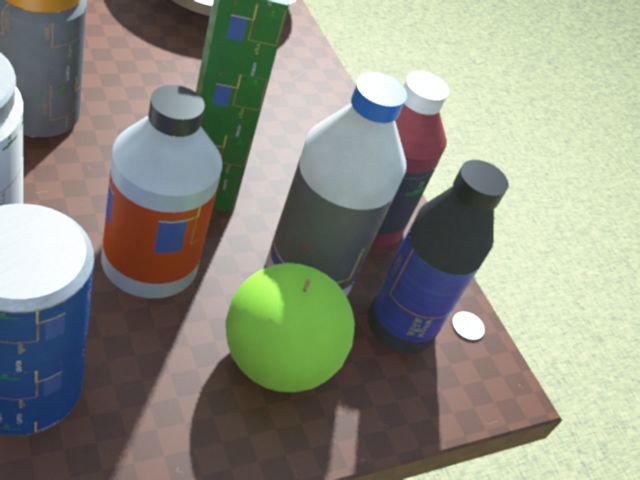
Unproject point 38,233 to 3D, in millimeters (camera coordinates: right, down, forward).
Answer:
(-134, -3, 379)

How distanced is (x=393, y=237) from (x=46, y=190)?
0.841ft

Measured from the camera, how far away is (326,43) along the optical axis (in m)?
0.78

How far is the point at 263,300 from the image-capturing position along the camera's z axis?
1.507ft

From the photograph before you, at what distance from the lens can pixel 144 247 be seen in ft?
1.59

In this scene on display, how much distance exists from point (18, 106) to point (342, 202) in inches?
7.60

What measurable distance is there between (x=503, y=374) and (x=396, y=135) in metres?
0.20

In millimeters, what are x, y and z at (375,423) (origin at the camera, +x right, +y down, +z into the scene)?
(35, 116, 503)

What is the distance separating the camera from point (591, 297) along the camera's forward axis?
180.2cm

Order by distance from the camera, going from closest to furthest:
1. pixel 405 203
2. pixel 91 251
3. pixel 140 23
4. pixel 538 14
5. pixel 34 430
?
pixel 91 251
pixel 34 430
pixel 405 203
pixel 140 23
pixel 538 14

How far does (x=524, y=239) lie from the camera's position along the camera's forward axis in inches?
73.87

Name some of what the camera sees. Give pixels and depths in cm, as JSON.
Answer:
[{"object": "bottle", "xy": [344, 184], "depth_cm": 47.1}]

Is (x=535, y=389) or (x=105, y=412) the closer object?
(x=105, y=412)

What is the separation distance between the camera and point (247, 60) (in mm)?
496

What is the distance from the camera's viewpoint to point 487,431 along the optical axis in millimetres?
522

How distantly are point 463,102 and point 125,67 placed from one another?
64.68 inches

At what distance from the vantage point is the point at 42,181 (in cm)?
56.5

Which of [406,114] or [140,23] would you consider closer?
[406,114]
